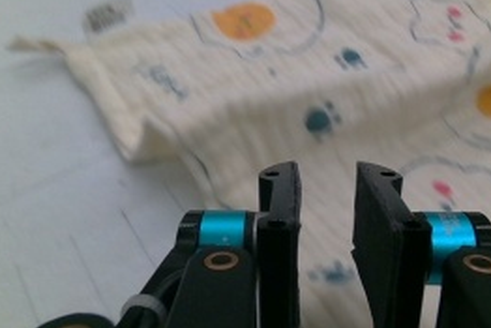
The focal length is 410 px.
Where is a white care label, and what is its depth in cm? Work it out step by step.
Location: (109, 15)
Endpoints: (82, 26), (132, 5)
Size in the image = √((132 - 82)² + (26 - 5)²) = 54 px
Actual size ≈ 3.2 cm
Depth = focal length · actual size / size in the image = 410 · 3.2 / 54 = 24.3 cm
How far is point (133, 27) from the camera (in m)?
0.230
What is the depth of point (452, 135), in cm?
19.0
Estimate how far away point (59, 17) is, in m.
0.233
